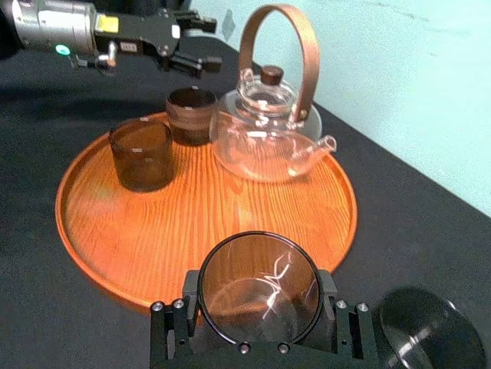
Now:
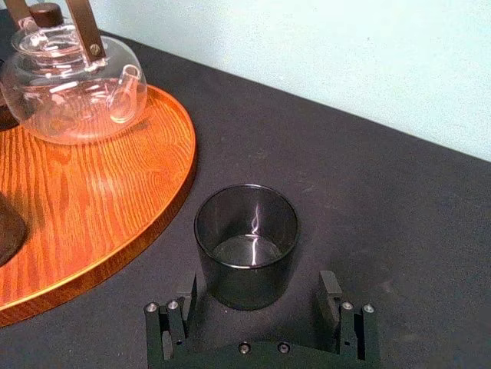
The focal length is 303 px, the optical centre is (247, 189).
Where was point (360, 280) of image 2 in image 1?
out of view
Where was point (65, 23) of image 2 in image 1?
[280, 85]
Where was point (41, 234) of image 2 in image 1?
hidden
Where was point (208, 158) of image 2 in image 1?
[361, 232]
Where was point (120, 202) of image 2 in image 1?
hidden
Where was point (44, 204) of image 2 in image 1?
[219, 227]
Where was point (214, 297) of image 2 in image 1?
out of view
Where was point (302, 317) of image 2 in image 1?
out of view
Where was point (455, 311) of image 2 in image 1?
out of view
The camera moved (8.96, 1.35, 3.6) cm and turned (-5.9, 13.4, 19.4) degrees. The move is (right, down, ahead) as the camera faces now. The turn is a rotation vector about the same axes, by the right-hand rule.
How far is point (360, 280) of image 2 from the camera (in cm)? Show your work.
In image 1: out of view, so can't triangulate
Depth by eye ≈ 21.7 cm
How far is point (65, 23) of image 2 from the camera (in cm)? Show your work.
In image 1: (280, 85)
Lens distortion: small
Without the rotation = (280, 85) rotated by (5.9, -13.4, -19.4) degrees = (166, 54)
Shift in x = 166 - 65 = 101 px
Pixels from centre = 166 - 247 = -81 px
Depth = (focal length · move right - pixels from centre · move ahead) / shift = (303 · 8.96 - (-81) · 3.6) / 101 = (2714.88 - (-291.6)) / 101 = 3006.48 / 101 = 29.8 cm
